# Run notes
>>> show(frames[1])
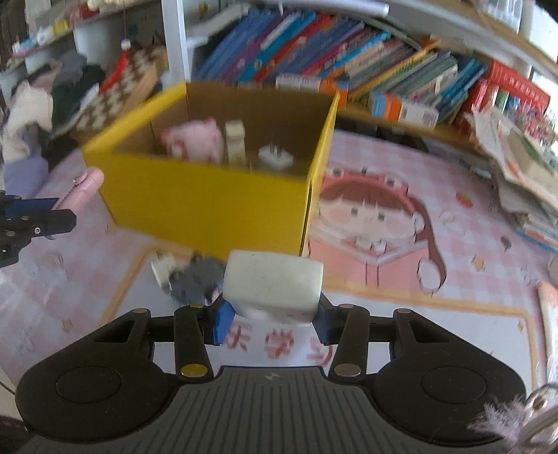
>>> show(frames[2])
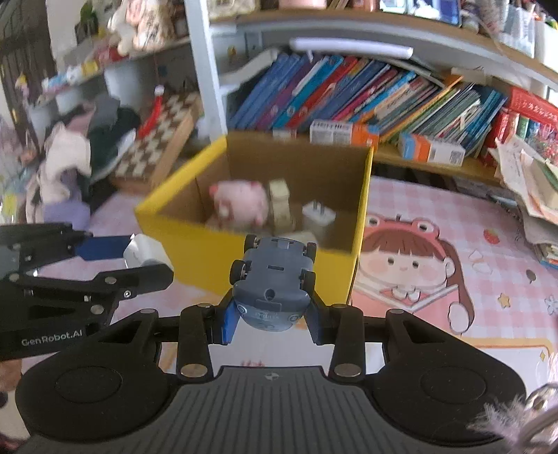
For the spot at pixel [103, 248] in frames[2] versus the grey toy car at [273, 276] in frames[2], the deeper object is the spot at pixel [103, 248] in frames[2].
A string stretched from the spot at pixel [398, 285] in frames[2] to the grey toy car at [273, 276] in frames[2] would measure 25 centimetres.
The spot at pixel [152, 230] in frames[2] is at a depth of 27 centimetres.
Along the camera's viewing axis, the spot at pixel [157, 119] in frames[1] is 31 centimetres out.
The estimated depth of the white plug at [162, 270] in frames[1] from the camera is 22 centimetres.
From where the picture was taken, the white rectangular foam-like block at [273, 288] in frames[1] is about 12 centimetres away.
